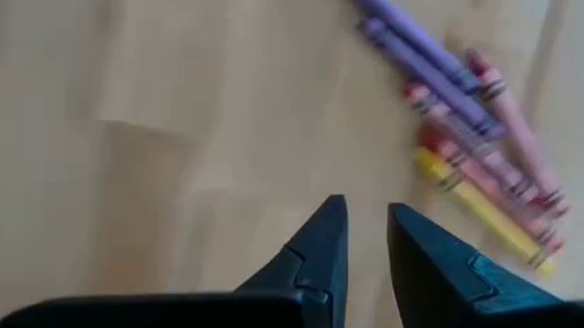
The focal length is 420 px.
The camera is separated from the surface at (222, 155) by 18.7 cm.
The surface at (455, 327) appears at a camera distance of 6.3 cm.
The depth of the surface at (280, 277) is 6.6 cm.
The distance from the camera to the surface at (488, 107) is 18.0 cm.
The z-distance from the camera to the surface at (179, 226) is 19.4 cm.
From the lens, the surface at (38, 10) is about 17.5 cm away.
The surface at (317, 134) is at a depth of 18.5 cm.
